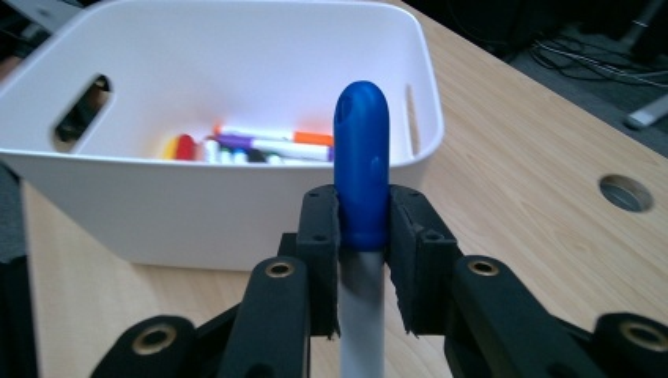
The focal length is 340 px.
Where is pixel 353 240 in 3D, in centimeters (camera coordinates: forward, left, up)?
(9.6, -0.6, -1.4)

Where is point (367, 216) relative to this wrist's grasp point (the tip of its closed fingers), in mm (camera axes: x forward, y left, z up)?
(-16, -1, -1)

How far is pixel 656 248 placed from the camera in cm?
30.7

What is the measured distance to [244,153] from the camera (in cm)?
35.9

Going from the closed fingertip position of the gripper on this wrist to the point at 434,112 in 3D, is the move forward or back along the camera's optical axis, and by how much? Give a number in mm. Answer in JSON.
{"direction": "forward", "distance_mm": 84}

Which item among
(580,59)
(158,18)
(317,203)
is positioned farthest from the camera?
(580,59)

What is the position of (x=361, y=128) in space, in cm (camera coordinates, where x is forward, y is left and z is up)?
(9.4, -0.8, 1.7)

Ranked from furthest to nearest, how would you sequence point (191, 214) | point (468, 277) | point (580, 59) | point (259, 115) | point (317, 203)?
point (580, 59) → point (259, 115) → point (191, 214) → point (317, 203) → point (468, 277)

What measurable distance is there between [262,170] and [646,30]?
7.291ft

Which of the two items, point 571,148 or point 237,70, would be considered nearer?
point 237,70

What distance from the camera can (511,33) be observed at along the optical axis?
5.081ft

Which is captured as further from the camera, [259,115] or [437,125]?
[259,115]

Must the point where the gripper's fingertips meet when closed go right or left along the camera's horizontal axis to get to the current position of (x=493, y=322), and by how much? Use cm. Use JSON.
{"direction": "right", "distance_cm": 1.7}

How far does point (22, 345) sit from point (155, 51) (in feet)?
0.95

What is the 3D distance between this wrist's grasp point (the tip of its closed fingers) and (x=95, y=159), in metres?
0.14

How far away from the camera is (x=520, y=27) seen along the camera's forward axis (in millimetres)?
1538

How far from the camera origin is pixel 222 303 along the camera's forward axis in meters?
0.27

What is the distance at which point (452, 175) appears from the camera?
1.176 feet

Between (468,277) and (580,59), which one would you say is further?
(580,59)

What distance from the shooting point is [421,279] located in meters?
0.07

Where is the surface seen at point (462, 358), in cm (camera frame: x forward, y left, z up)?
(6.7, -2.6, -3.3)

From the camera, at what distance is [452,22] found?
162.8 cm

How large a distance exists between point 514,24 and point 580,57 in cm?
45.8

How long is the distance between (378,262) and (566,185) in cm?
34.2

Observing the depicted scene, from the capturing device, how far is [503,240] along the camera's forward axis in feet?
1.02

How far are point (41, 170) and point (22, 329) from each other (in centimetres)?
23.2

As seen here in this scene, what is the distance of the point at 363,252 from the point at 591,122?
1.480 feet
